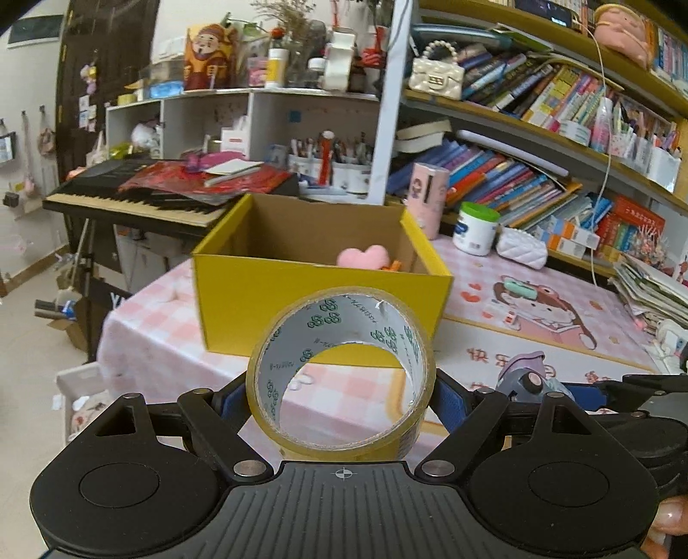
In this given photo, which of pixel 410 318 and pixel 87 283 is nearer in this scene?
pixel 410 318

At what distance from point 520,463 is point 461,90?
785 mm

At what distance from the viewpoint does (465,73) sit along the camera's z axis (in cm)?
61.3

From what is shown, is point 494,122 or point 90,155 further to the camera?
point 90,155

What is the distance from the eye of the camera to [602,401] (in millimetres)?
155

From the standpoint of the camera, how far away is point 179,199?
2.069ft

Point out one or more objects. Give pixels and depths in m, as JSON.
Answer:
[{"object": "keyboard", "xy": [129, 202], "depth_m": 0.685}, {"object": "bookshelves", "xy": [538, 129], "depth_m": 0.577}, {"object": "pink heart-shaped plush", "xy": [366, 257], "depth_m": 0.458}, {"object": "open yellow cardboard box", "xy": [267, 297], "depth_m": 0.288}]

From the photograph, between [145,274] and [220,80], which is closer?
[220,80]

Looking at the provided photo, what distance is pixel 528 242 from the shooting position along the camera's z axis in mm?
653

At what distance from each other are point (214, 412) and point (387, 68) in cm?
77.2

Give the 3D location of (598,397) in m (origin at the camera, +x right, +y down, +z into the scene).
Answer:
(0.169, 0.067, 0.158)

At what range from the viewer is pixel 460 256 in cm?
65.7

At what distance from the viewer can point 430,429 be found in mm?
280

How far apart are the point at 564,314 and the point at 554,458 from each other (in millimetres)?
584

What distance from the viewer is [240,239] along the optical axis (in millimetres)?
417

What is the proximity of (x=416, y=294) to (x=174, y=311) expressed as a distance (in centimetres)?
29.7

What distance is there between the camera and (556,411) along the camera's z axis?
0.257 feet

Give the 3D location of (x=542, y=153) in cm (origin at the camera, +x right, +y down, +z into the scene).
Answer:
(53.0, -38.7, 68.6)
